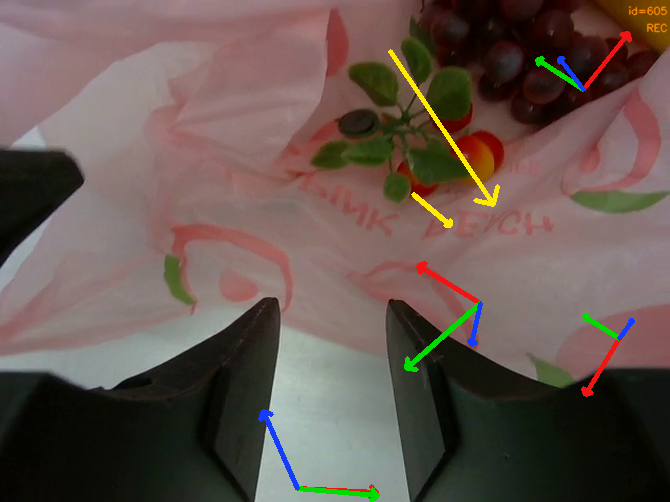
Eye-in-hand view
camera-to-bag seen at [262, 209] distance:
216 millimeters
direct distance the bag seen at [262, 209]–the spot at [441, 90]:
108 millimeters
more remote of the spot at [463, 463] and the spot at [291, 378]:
the spot at [291, 378]
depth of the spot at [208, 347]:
97 millimeters
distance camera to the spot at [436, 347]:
95 millimeters
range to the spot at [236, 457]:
90 millimeters
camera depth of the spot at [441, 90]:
201 millimeters
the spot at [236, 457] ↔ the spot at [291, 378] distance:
168 millimeters
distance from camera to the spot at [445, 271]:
210 millimeters
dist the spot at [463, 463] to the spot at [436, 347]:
34 millimeters
